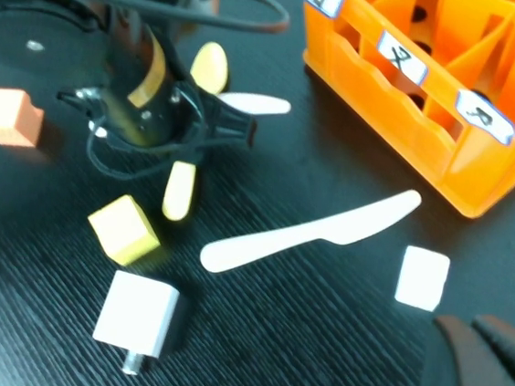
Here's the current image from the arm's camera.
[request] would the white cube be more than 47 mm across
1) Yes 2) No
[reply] 2
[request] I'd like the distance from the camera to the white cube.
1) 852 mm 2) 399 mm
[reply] 2
